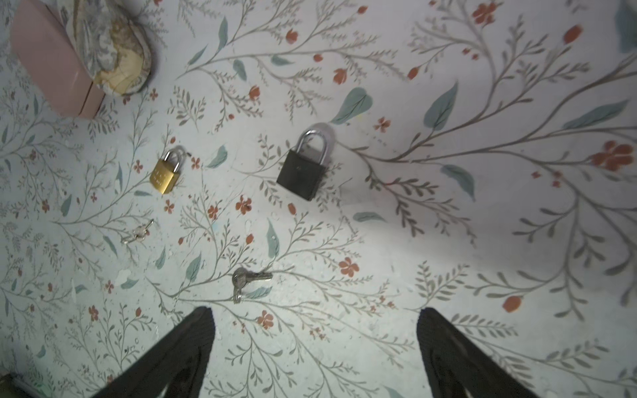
(1) If the arm on the image's right takes whichever of the two is further right, which does it take, the black padlock near (302, 173) or the brass padlock near (164, 174)?
Solution: The black padlock
(2) If a pointer landed on the black padlock near (302, 173) when it was meant for the brass padlock near (164, 174), which direction would correct it, right or left?
Solution: Left
